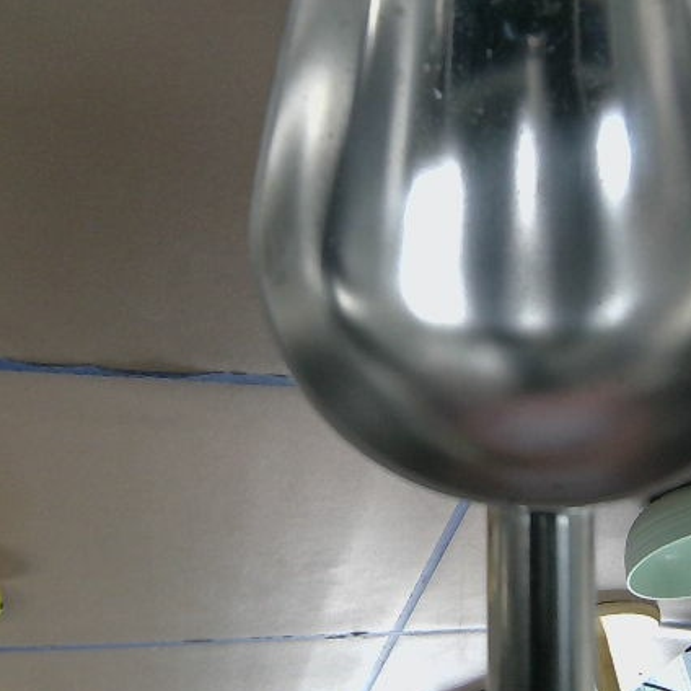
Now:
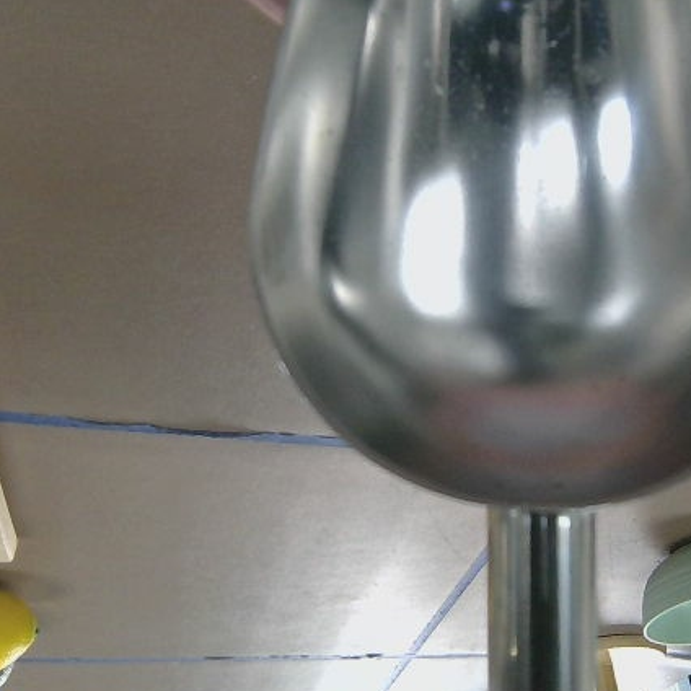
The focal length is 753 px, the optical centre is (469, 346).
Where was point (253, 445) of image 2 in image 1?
[204, 387]
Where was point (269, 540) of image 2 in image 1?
[235, 499]
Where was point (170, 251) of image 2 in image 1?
[91, 159]
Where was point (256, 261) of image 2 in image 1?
on the gripper
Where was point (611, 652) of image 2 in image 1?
[604, 622]
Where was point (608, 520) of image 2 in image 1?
hidden
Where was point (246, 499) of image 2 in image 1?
[205, 451]
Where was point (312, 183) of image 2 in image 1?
moved
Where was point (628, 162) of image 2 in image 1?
moved
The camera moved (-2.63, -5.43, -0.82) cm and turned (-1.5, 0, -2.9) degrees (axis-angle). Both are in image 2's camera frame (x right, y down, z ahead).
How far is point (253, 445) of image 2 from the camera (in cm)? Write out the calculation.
Same point in image 1: (204, 387)
Lens distortion: small
Corrected for the turn = (204, 387) rotated by (1.5, 0, 2.9) degrees = (203, 354)
Shift in y = 354 − 445 = -91 px
Pixels from centre = 354 − 346 = 8 px
Depth = (focal length × move down − pixels from centre × move ahead) / shift = (753 × (-5.43) − 8 × (-0.82)) / (-91) = (-4088.79 − (-6.56)) / (-91) = -4082.23 / (-91) = 44.9 cm
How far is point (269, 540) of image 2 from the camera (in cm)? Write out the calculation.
Same point in image 1: (235, 499)
Lens distortion: small
Corrected for the turn = (235, 499) rotated by (1.5, 0, 2.9) degrees = (229, 467)
Shift in y = 467 − 540 = -73 px
Pixels from centre = 467 − 346 = 121 px
Depth = (focal length × move down − pixels from centre × move ahead) / shift = (753 × (-5.43) − 121 × (-0.82)) / (-73) = (-4088.79 − (-99.22)) / (-73) = -3989.57 / (-73) = 54.7 cm
